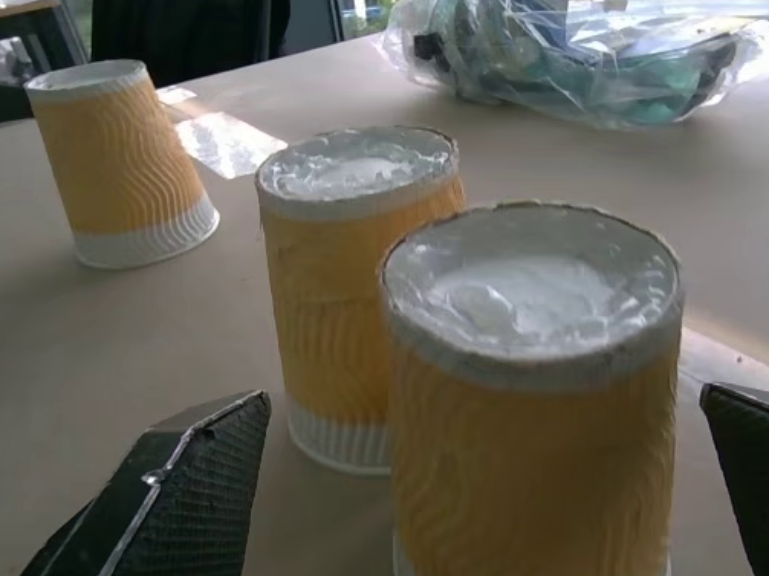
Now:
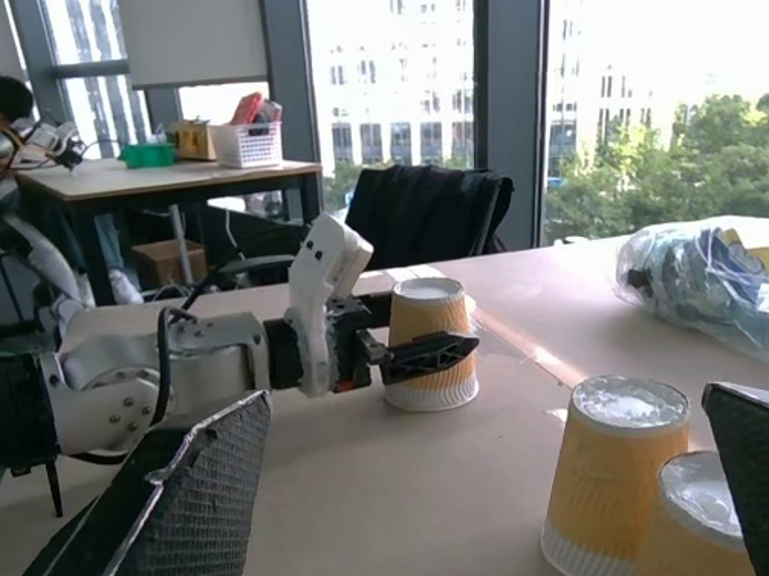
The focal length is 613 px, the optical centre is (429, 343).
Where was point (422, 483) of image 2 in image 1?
[118, 370]
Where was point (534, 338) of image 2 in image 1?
hidden
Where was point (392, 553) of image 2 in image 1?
[48, 494]
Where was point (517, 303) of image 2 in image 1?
[289, 111]
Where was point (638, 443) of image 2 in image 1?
[370, 227]
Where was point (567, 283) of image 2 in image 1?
[355, 80]
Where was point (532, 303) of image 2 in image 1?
[308, 108]
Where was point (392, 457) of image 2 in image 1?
[77, 341]
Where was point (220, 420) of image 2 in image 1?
on the gripper
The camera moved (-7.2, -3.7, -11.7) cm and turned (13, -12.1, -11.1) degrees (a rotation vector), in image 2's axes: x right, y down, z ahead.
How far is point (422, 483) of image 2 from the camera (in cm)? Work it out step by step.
In image 1: (118, 370)
Lens distortion: small
Corrected for the turn = (118, 370) rotated by (-13, 12.1, 11.1) degrees = (249, 459)
Parallax in x = 249 − 422 = -173 px
Pixels from centre = 249 − 429 = -180 px
Depth = (focal length × move right − pixels from centre × move ahead) / parallax = (613 × (-7.2) − (-180) × (-11.7)) / (-173) = (-4413.6 − 2106) / (-173) = -6519.6 / (-173) = 37.7 cm
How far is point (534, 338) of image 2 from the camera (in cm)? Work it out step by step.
In image 1: hidden, so can't triangulate
Depth ≈ 56.9 cm
